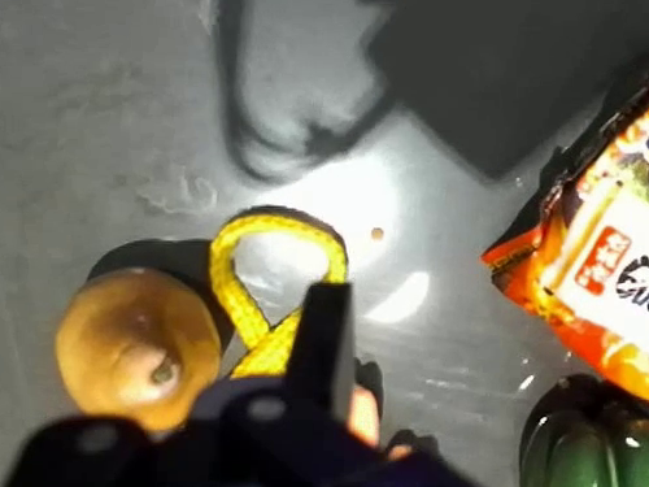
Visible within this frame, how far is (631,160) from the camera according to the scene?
37.0 cm

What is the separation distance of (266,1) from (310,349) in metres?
0.302

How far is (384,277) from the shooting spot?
432mm

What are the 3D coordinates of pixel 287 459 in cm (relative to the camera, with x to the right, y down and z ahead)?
(-0.4, 2.4, 10.6)

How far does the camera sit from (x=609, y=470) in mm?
377

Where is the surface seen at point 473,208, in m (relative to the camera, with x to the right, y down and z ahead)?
(0.067, -0.016, 0.422)

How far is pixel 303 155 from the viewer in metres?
0.424

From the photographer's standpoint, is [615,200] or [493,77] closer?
[615,200]

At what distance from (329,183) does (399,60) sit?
6.3 centimetres

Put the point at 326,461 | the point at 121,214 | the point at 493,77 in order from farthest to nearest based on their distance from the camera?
the point at 121,214 > the point at 493,77 > the point at 326,461

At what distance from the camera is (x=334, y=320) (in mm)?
141

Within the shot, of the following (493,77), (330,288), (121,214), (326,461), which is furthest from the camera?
(121,214)

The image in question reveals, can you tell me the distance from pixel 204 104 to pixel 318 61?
0.053 m

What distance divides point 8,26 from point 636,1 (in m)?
0.269

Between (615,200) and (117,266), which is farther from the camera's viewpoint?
(117,266)

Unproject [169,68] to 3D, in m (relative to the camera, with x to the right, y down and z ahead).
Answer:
(-0.066, -0.076, 0.419)

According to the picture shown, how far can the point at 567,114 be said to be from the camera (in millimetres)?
410

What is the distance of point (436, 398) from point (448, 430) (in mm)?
17

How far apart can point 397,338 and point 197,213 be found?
10.6cm

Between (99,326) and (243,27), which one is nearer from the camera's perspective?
(99,326)

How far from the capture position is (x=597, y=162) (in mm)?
372

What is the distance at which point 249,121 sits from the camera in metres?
0.422

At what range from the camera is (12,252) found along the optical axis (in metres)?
0.443
